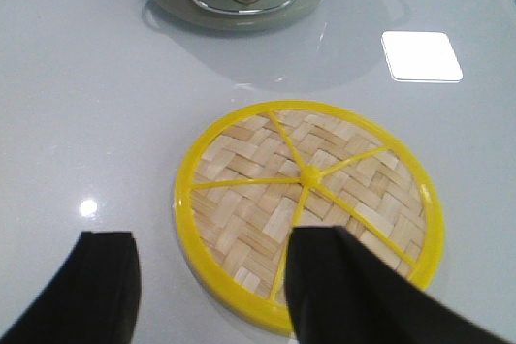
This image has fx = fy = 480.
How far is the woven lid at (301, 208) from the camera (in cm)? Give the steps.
Real span ~ 22.3 cm
Opposite edges: (184, 249), (421, 167)
Span in pixels = sqrt((421 - 184)**2 + (249 - 167)**2) = 251 px
Depth = focal length * real span / span in pixels = 480 * 22.3 / 251 = 42.6 cm
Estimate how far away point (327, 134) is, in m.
0.439
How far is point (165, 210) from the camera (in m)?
0.422
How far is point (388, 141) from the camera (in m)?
0.442
